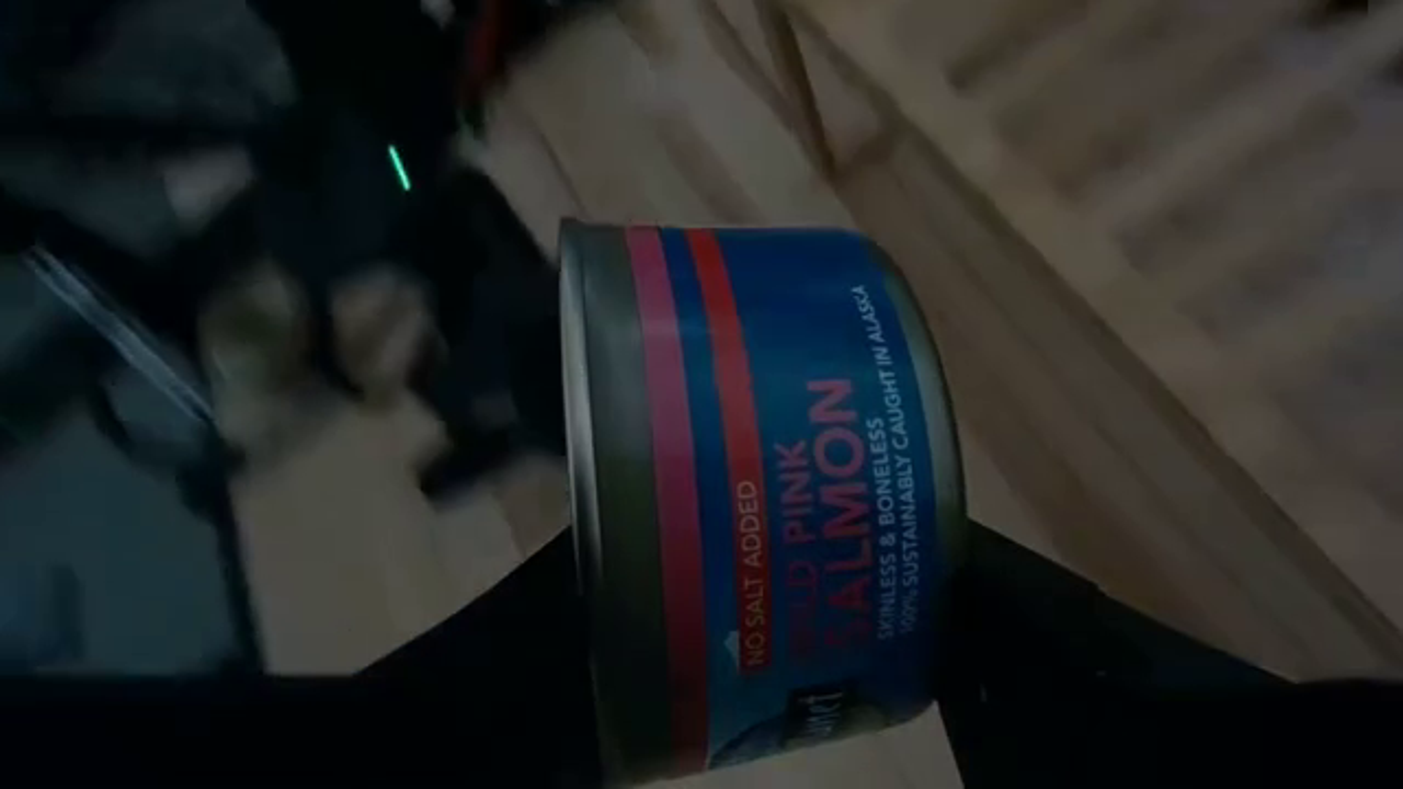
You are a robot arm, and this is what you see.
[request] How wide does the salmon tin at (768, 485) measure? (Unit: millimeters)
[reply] Approx. 44 mm.
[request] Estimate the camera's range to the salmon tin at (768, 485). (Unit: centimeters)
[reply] Approx. 7.6 cm.
